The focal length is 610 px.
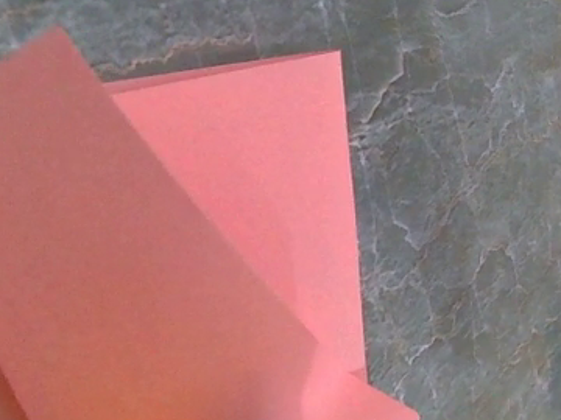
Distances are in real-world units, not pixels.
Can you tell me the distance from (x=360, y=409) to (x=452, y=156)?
2.42 inches

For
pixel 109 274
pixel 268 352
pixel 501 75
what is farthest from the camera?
pixel 501 75

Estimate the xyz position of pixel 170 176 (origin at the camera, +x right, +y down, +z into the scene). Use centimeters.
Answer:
(-1.4, -0.4, 7.7)

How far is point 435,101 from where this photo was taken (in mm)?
136

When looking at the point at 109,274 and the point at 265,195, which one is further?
the point at 265,195

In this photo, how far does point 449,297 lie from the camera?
0.480 feet

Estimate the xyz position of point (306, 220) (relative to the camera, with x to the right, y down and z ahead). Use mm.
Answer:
(4, 2, 105)

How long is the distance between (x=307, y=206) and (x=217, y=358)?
32 millimetres

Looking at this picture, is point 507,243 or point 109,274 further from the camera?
point 507,243

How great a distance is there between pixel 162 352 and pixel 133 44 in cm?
4.1

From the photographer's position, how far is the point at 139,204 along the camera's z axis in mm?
74

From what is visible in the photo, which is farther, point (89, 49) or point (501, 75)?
point (501, 75)

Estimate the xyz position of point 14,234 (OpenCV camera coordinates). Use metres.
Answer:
(-0.028, 0.003, 0.064)

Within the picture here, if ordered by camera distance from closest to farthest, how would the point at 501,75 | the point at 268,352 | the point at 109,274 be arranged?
1. the point at 109,274
2. the point at 268,352
3. the point at 501,75

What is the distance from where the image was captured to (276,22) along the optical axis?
10.0 cm

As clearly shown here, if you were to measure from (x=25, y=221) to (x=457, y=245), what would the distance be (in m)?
0.108

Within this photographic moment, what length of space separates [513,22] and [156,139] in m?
0.116

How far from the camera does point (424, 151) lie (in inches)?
5.28

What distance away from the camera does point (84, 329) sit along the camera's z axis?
0.229 feet

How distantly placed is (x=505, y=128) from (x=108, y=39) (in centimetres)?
11.5

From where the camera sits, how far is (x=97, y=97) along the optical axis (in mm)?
70

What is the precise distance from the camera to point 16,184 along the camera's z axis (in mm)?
64

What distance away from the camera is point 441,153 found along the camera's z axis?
0.140 metres
